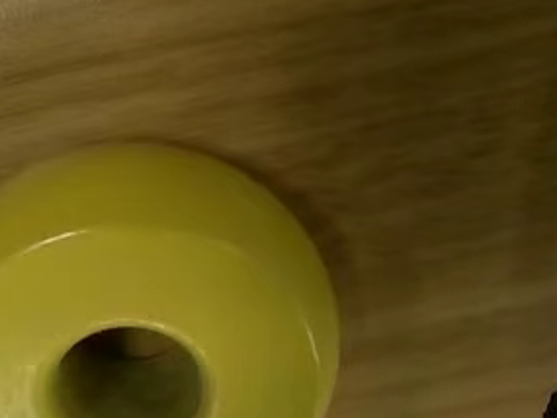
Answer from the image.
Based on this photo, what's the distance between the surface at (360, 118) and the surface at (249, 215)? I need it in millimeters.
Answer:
about 22 mm
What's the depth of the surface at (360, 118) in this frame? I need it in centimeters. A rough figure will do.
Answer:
about 9 cm
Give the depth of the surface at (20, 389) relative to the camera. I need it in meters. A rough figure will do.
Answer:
about 0.08 m
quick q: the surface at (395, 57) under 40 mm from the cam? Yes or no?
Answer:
no
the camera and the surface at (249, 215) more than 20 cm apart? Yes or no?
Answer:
no
